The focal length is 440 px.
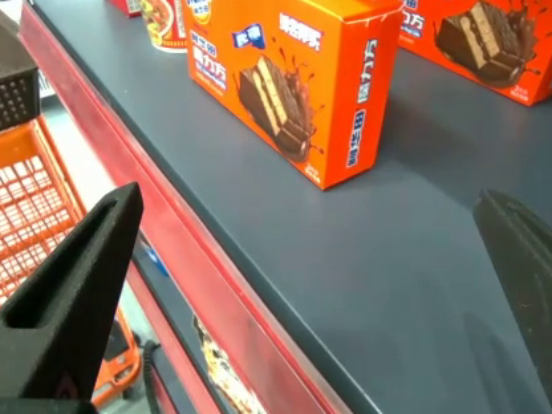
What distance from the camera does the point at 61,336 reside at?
0.254 ft

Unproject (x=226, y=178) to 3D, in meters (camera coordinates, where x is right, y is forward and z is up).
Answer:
(-0.031, 0.279, 0.018)

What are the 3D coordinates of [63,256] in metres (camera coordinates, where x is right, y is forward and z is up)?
(-0.045, 0.092, -0.010)

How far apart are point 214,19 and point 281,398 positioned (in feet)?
0.790

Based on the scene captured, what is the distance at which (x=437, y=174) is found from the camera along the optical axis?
0.924 ft

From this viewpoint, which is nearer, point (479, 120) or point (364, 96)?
point (364, 96)

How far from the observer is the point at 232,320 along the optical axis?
23.1cm

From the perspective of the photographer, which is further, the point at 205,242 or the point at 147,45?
the point at 147,45

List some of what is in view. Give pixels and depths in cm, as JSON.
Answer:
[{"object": "grey shelf board", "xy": [415, 292], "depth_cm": 21.7}]

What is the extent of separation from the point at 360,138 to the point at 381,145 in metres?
0.050

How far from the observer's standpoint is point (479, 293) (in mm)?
215

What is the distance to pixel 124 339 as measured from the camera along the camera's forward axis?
3.296 feet

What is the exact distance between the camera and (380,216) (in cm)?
25.4

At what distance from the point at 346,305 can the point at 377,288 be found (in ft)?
0.063

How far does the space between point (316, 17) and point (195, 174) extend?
120 millimetres

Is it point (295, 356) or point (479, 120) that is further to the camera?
point (479, 120)

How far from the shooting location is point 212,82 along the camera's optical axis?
0.337m

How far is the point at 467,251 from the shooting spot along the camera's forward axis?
9.26 inches
